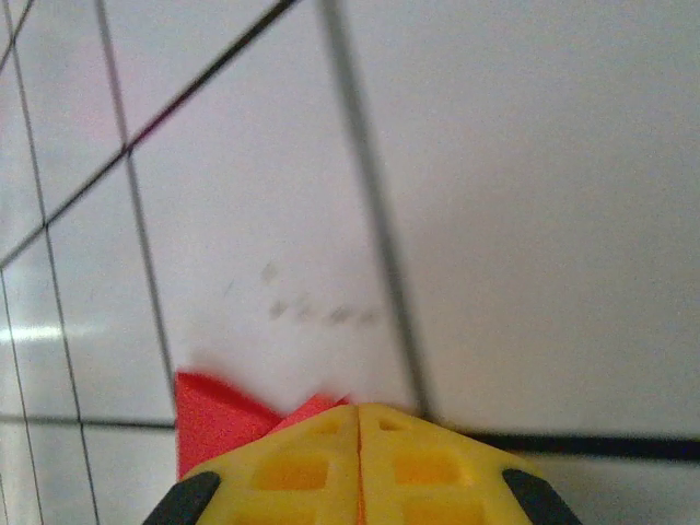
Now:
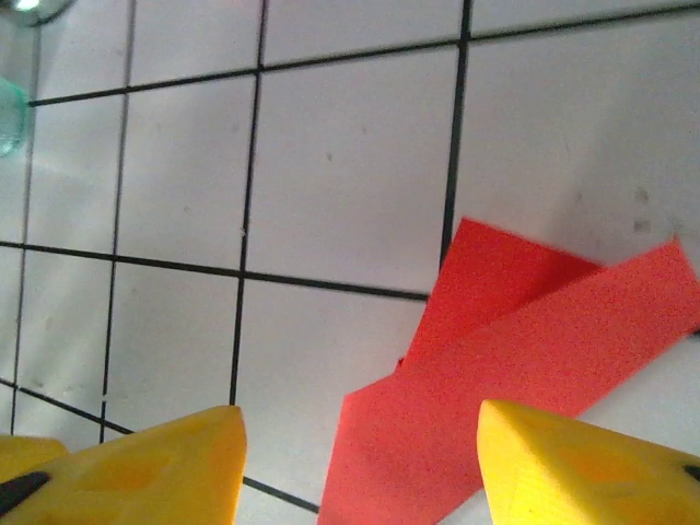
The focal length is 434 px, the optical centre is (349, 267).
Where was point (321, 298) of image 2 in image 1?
[120, 438]
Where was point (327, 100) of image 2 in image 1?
[79, 240]
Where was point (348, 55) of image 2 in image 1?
[79, 193]
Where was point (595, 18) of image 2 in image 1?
[189, 89]
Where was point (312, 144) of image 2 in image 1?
[82, 285]
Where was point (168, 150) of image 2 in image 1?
[26, 313]
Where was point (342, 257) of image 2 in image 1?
[121, 393]
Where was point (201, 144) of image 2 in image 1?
[37, 303]
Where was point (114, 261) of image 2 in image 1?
[27, 423]
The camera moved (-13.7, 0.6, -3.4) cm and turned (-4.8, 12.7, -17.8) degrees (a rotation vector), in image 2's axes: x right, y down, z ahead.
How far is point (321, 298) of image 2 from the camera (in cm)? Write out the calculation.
In image 1: (120, 438)
Lens distortion: small
Without the rotation = (120, 438) rotated by (4.8, -12.7, 17.8) degrees = (-58, 318)
Parallax in x = -58 - 321 = -379 px
Pixels from centre = -58 - 349 = -407 px
Depth = (focal length * move right - pixels from centre * move ahead) / parallax = (434 * (-13.7) - (-407) * (-3.4)) / (-379) = (-5945.8 - 1383.8) / (-379) = -7329.6 / (-379) = 19.3 cm
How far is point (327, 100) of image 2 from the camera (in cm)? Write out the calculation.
In image 1: (79, 240)
Lens distortion: small
Without the rotation = (79, 240) rotated by (4.8, -12.7, 17.8) degrees = (-51, 79)
Parallax in x = -51 - 327 = -378 px
Pixels from centre = -51 - 349 = -400 px
Depth = (focal length * move right - pixels from centre * move ahead) / parallax = (434 * (-13.7) - (-400) * (-3.4)) / (-378) = (-5945.8 - 1360) / (-378) = -7305.8 / (-378) = 19.3 cm
